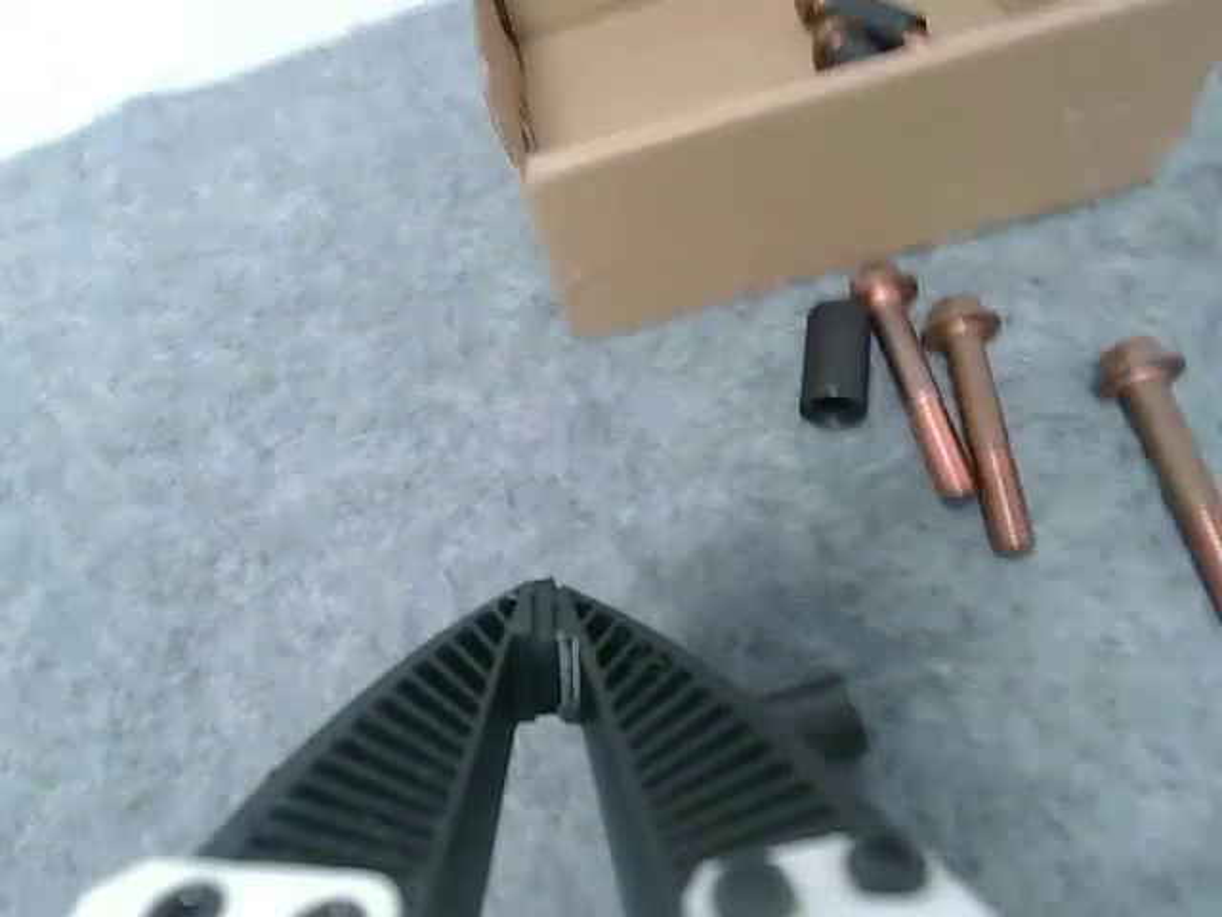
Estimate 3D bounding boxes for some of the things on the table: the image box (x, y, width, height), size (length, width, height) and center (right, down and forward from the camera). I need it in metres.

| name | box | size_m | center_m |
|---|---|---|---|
| copper bolt | [922, 296, 113, 260] | [0.071, 0.018, 0.016] | [0.094, -0.009, 0.224] |
| copper bolt | [852, 264, 124, 237] | [0.071, 0.016, 0.015] | [0.084, -0.021, 0.235] |

